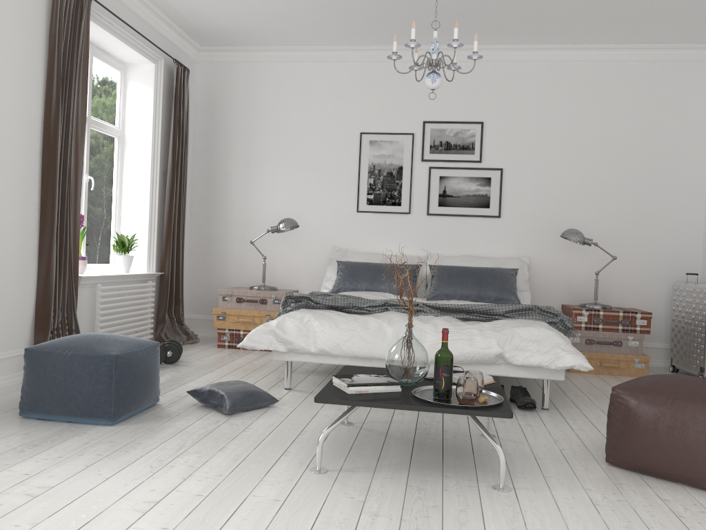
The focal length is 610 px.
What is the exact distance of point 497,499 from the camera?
7.74ft

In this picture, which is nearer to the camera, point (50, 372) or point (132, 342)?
point (50, 372)

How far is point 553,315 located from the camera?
4.16 m

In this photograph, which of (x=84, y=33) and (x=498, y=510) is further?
(x=84, y=33)

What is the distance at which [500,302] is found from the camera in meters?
5.36

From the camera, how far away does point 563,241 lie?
5.95 m

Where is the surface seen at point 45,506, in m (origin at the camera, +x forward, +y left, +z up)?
(2.11, 1.06, -0.83)

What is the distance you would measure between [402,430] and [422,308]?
1.20m

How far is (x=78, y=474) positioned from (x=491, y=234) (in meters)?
4.52

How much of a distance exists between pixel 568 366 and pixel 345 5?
346cm

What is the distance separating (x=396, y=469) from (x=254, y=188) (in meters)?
4.29

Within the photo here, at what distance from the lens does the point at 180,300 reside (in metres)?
6.01

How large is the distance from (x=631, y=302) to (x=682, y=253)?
25.8 inches

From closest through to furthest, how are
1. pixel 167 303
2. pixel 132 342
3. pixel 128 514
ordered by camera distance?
pixel 128 514, pixel 132 342, pixel 167 303

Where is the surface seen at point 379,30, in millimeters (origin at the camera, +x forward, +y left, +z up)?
(5704, -248, 2184)

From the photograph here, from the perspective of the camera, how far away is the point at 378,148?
20.3 ft

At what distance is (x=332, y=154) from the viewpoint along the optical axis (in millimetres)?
6274

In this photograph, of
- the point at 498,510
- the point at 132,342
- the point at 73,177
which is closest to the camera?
the point at 498,510

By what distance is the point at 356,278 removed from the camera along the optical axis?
558 centimetres

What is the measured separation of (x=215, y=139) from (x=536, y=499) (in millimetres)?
5137

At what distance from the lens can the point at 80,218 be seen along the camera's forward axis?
4.81m

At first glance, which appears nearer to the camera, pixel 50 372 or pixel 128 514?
pixel 128 514

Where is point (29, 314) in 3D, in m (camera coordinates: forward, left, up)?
(4.05, 2.14, -0.33)
